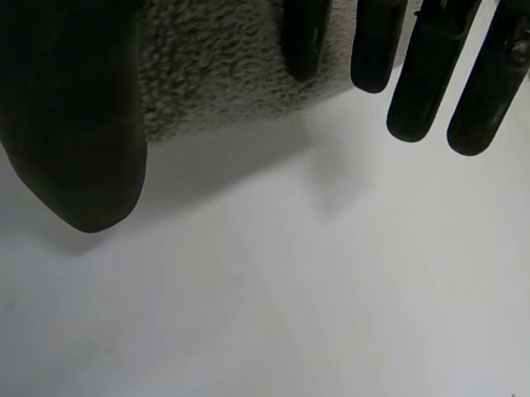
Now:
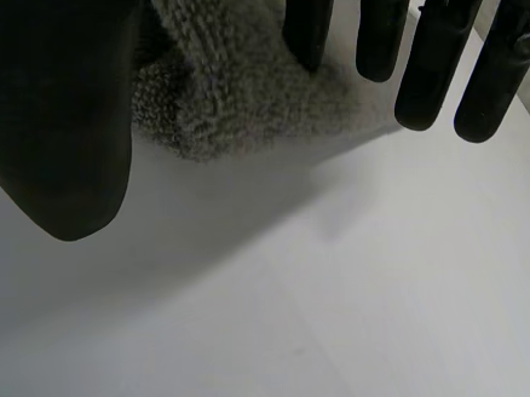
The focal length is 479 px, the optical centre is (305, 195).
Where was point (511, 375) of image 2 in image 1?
[466, 336]
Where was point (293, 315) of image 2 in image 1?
[236, 241]
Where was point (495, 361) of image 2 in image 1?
[452, 320]
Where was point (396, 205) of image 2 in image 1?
[371, 146]
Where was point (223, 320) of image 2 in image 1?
[152, 234]
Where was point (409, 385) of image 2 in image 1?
[355, 331]
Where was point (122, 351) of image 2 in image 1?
[24, 250]
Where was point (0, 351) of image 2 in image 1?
out of view
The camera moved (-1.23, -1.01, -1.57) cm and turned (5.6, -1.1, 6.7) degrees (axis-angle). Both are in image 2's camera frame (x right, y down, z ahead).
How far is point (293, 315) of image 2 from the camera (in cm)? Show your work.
Match in image 1: (236, 241)
Lens distortion: small
With the camera's turn undone = (236, 241) rotated by (-5.6, 1.1, -6.7) degrees = (253, 296)
Disparity in x = 253 - 293 = -40 px
Pixels from centre = 253 - 305 = -52 px
Depth = (focal length × move right - pixels from centre × move ahead) / disparity = (479 × (-1.23) - (-52) × (-1.57)) / (-40) = (-589.17 - 81.64) / (-40) = -670.81 / (-40) = 16.8 cm
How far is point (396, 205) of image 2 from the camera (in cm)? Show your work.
Match in image 1: (371, 146)
Lens distortion: small
With the camera's turn undone = (371, 146) rotated by (-5.6, 1.1, -6.7) degrees = (377, 185)
Disparity in y = 185 - 205 = -20 px
Pixels from centre = 185 - 195 = -10 px
Depth = (focal length × move down - pixels from centre × move ahead) / disparity = (479 × (-1.01) - (-10) × (-1.57)) / (-20) = (-483.79 - 15.7) / (-20) = -499.49 / (-20) = 25.0 cm
